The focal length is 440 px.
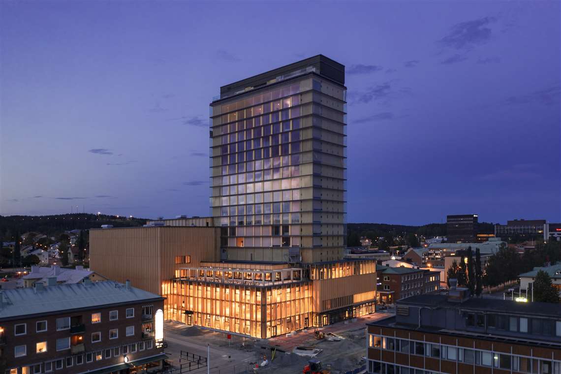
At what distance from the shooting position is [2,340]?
2183 inches

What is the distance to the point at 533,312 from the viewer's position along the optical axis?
5022 centimetres

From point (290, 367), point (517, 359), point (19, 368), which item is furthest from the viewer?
point (290, 367)

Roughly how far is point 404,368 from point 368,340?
5587mm

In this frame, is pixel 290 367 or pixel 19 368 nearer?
pixel 19 368

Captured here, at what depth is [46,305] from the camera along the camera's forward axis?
61.1m

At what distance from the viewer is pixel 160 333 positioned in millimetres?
70375

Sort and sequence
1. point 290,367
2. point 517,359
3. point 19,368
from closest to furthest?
point 517,359, point 19,368, point 290,367

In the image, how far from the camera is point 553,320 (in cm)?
4847

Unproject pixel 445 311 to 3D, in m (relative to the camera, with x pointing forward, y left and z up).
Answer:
(54.72, -20.57, -15.48)

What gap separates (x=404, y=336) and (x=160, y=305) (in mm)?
39438

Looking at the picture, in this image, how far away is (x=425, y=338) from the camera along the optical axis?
53.6m

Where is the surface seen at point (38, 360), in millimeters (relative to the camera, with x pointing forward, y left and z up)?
(58188, 32043, -23046)

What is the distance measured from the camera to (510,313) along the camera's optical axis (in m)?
50.9

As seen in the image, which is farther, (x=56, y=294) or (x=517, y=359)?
(x=56, y=294)

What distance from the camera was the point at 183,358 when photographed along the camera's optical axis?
73375 millimetres

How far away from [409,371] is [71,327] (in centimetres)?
4596

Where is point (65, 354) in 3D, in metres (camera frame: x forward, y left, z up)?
(60.50, 29.66, -23.08)

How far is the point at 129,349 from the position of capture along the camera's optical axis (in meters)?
67.4

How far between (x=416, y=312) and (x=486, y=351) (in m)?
9.71

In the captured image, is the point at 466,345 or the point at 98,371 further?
the point at 98,371

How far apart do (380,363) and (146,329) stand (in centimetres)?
3686

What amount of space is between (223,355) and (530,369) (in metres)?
47.2
